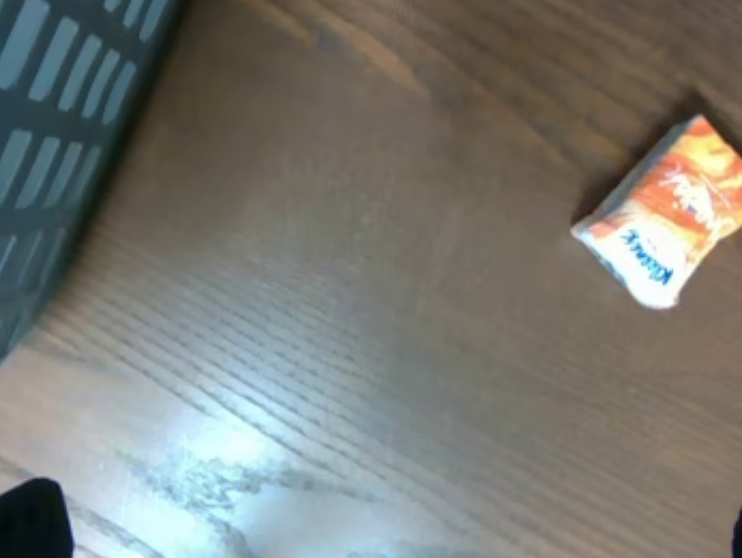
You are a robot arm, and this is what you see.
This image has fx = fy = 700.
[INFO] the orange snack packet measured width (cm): 4.7
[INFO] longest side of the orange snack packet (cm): 7.4
